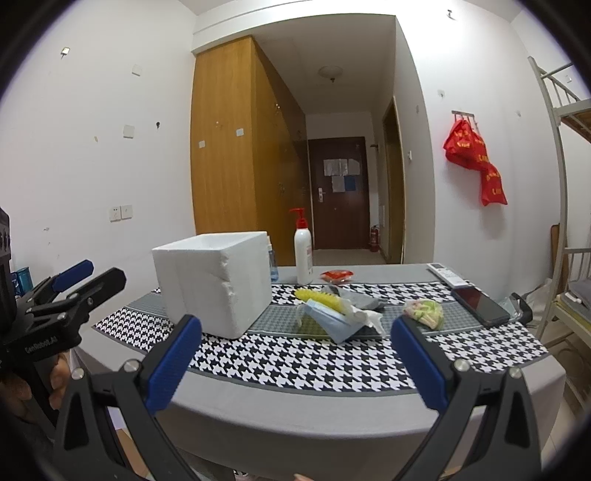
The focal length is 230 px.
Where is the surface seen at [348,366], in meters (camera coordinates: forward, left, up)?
(0.281, -0.074, -0.159)

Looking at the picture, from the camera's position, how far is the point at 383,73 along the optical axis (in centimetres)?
196.7

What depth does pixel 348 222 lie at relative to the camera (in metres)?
4.016

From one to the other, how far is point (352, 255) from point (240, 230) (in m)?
2.433

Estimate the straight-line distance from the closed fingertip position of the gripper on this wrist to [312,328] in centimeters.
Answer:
28.2

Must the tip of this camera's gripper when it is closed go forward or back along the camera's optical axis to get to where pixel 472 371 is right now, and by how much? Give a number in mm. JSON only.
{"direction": "back", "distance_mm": 75}

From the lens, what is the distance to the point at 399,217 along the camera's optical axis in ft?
8.918

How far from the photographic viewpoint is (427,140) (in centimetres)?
123.4

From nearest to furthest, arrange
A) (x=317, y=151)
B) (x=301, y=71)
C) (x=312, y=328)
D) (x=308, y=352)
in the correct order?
(x=308, y=352), (x=312, y=328), (x=301, y=71), (x=317, y=151)

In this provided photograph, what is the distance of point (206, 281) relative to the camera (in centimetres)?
34.3

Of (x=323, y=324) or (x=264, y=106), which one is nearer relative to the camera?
(x=323, y=324)

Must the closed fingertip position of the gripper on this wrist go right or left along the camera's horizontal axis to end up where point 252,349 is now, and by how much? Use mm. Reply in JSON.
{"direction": "left", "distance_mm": 71}

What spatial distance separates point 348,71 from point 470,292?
9.429 feet

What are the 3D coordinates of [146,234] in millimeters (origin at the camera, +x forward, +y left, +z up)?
(1276, 999, 119)

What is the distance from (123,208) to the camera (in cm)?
106.4

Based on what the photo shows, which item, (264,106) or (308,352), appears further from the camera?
(264,106)

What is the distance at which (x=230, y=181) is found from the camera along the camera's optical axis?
1649mm

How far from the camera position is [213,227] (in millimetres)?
1774

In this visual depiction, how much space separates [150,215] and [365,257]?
3.061 m

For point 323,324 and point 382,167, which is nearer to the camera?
point 323,324

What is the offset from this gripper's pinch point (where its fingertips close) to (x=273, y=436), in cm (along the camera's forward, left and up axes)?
(5.7, 2.6, -16.5)

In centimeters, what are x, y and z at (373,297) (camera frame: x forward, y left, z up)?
(46.3, -16.8, -9.9)

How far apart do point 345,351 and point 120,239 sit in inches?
53.86

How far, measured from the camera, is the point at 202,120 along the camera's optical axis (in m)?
1.574

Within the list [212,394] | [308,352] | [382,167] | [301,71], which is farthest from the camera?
[382,167]

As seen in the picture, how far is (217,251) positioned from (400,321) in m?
0.287

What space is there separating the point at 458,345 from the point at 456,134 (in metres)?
1.426
